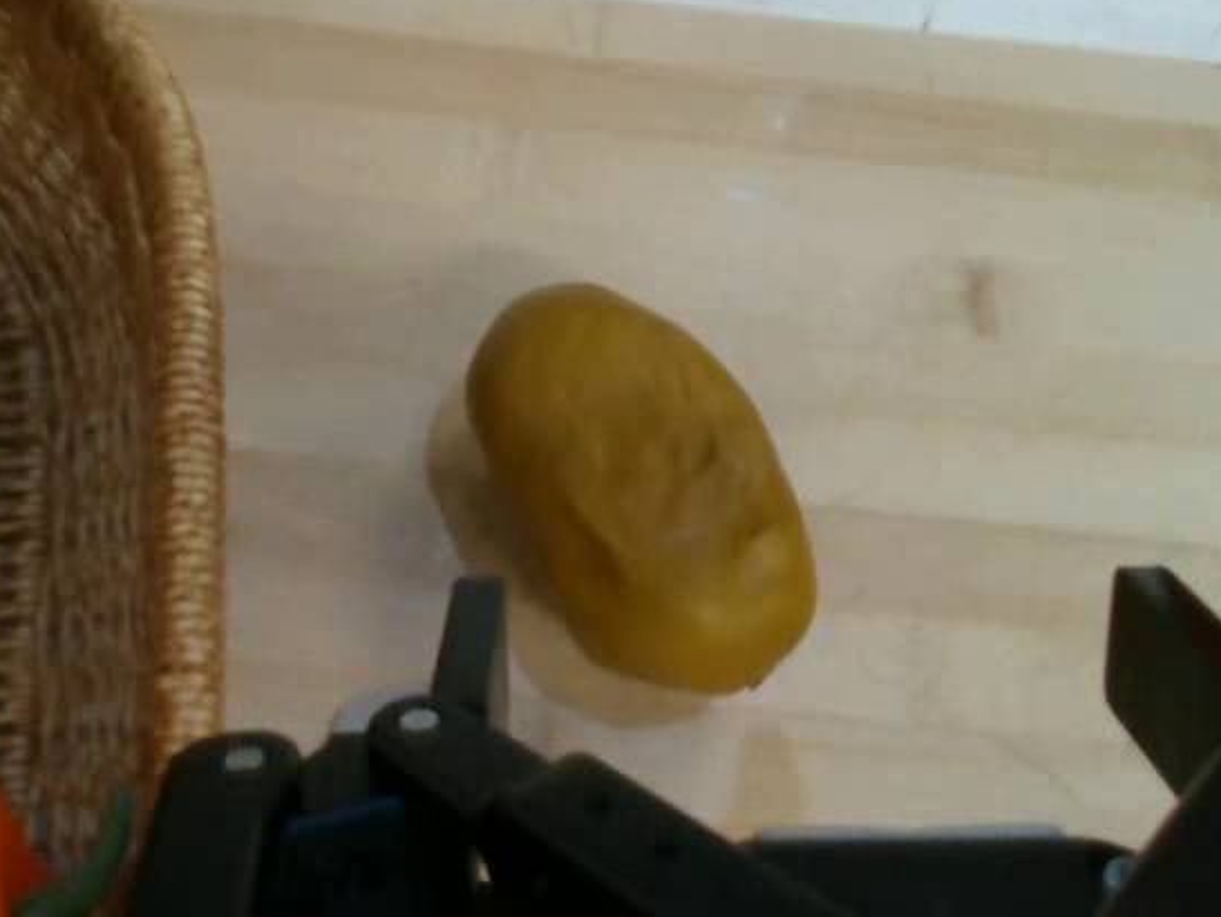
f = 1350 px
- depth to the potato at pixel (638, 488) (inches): 10.1
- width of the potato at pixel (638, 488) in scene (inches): 2.0
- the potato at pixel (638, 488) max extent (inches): 3.6
